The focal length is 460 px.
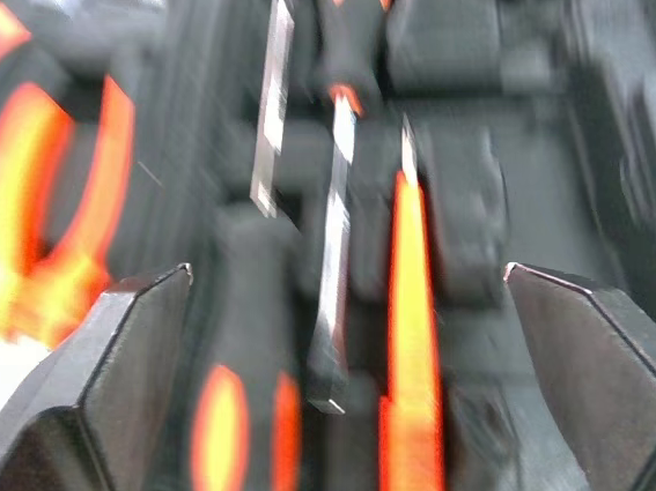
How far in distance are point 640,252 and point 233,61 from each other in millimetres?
141

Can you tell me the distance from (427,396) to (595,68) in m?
0.12

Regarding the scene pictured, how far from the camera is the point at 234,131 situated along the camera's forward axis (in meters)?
0.15

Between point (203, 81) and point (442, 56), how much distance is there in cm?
8.1

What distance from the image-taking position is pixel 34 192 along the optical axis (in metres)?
0.15

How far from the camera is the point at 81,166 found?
0.507 feet

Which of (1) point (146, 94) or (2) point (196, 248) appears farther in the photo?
(1) point (146, 94)

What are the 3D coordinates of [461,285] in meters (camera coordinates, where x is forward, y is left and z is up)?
(0.125, -0.036, -0.011)

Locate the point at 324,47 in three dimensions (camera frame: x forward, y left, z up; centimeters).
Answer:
(16.2, 0.1, 7.0)

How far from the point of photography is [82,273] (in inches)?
5.31

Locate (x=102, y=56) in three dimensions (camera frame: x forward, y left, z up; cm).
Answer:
(17.2, 8.7, 7.3)

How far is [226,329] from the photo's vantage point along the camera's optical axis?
0.12m

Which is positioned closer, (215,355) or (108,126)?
(215,355)

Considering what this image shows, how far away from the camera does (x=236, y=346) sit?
119mm

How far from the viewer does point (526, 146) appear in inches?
5.79

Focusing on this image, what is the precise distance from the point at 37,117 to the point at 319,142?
0.341 ft

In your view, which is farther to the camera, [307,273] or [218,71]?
[218,71]

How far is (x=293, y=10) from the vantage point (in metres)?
0.17

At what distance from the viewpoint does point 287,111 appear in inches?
6.06

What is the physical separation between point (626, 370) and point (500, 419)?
48 millimetres

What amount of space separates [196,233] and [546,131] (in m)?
0.12
